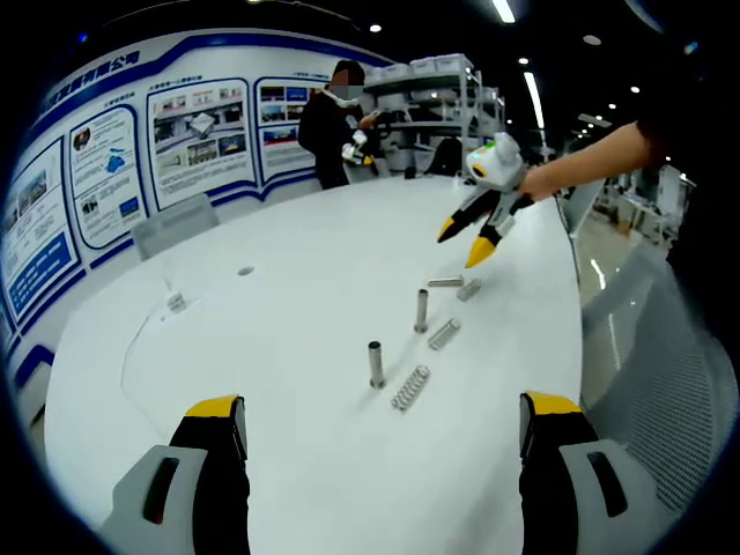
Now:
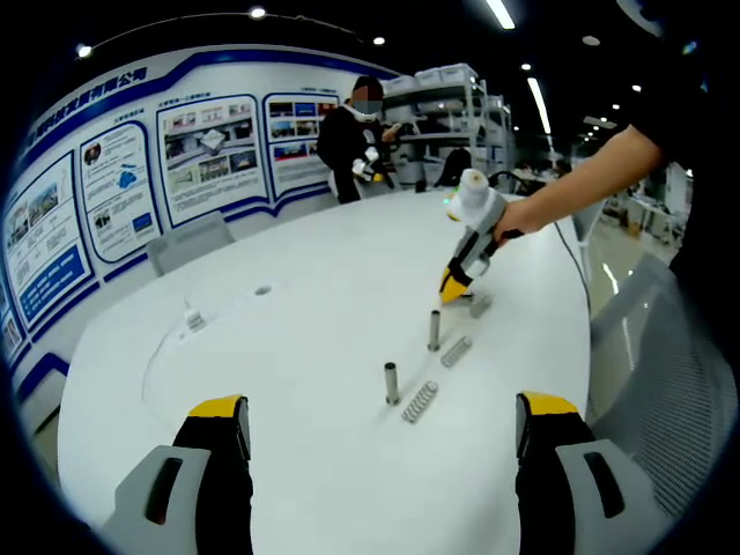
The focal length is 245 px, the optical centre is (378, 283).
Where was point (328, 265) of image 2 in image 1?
[314, 246]
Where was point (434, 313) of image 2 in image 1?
[421, 293]
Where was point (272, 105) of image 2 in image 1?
[263, 89]
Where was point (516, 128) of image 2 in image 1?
[509, 122]
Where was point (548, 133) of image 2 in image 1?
[541, 128]
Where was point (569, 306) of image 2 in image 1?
[560, 294]
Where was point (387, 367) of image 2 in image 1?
[372, 346]
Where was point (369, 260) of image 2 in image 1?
[355, 242]
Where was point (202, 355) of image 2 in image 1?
[183, 338]
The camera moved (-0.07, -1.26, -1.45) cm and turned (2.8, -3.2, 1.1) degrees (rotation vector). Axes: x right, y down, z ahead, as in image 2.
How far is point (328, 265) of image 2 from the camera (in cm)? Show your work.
In image 1: (314, 246)
Lens distortion: small
Corrected for the turn = (314, 246) rotated by (-2.8, 3.2, -1.1) degrees = (328, 260)
Disparity in y = 260 − 265 = -5 px, too small to triangulate
Estimated depth ≈ 59.1 cm
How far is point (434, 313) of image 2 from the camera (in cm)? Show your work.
In image 1: (421, 293)
Lens distortion: small
Corrected for the turn = (421, 293) rotated by (-2.8, 3.2, -1.1) degrees = (436, 304)
Disparity in y = 304 − 313 = -9 px, too small to triangulate
Estimated depth ≈ 28.7 cm
